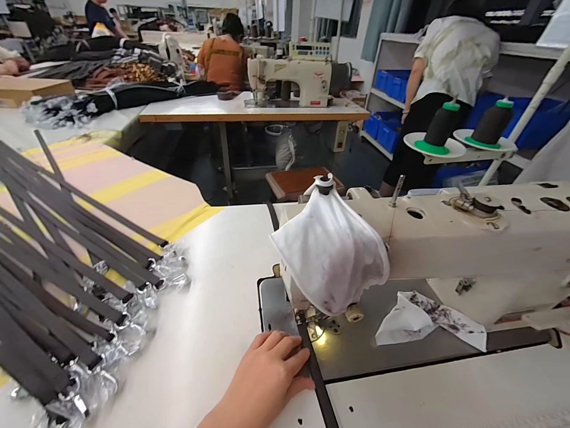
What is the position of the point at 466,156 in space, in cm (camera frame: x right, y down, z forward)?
(44.5, -14.0, 59.7)

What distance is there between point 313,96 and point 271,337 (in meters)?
1.339

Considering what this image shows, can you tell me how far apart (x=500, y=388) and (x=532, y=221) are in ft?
0.770

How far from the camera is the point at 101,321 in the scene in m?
0.371

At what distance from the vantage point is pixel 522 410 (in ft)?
1.053

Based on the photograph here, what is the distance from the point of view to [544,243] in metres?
0.277

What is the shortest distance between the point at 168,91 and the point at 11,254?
1.206 metres

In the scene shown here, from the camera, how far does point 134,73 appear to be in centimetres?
161.2

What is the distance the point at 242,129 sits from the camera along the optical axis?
217.8 cm

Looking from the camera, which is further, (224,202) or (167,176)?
(224,202)

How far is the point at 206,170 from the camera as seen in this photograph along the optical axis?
2249mm

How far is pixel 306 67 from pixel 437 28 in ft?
2.331

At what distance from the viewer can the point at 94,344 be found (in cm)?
34.4

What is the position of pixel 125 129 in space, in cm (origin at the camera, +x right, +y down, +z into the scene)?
(-70.0, -36.9, 107.1)

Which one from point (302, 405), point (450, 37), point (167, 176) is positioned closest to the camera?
point (302, 405)

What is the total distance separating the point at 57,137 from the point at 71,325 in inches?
36.20

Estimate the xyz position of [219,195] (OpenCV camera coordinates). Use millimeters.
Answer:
(-516, -149, 1933)

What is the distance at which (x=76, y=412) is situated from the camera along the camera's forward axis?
0.284m

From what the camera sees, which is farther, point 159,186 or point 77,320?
point 159,186

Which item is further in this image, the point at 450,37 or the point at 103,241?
the point at 450,37

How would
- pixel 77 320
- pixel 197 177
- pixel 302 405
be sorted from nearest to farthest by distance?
pixel 302 405 → pixel 77 320 → pixel 197 177

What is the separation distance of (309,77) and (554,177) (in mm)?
1260

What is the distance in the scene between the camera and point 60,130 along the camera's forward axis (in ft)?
3.243
